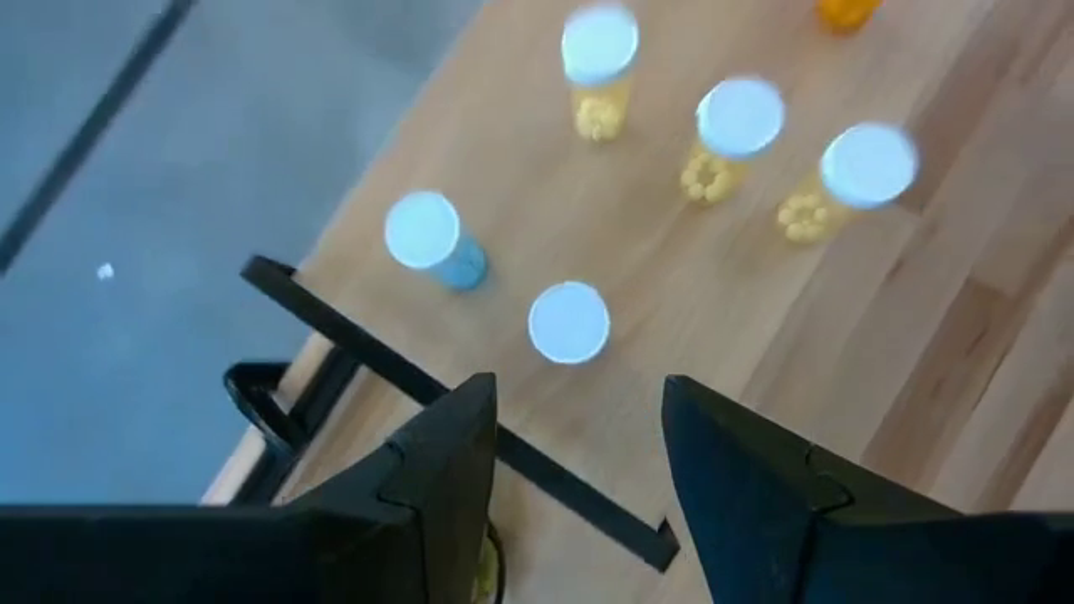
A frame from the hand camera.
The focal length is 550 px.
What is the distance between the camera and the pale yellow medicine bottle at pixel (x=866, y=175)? 0.171 m
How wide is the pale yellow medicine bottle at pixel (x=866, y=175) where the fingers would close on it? 0.022 m
